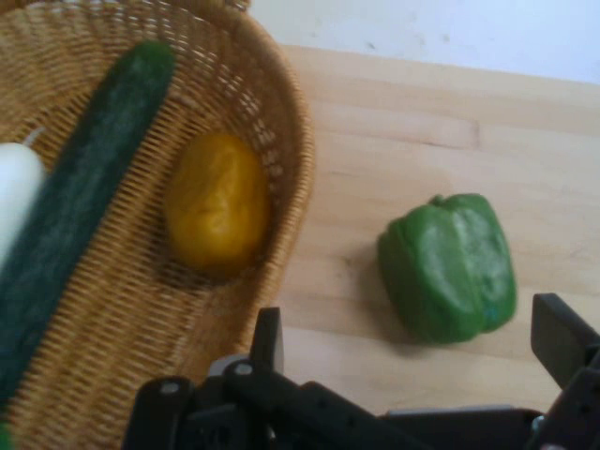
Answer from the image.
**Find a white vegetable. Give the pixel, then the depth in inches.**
x=14, y=201, 13 in

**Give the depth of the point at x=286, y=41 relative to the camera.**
18 in

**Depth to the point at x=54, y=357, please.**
13 in

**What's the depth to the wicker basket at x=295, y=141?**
13 in

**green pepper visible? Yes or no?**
yes

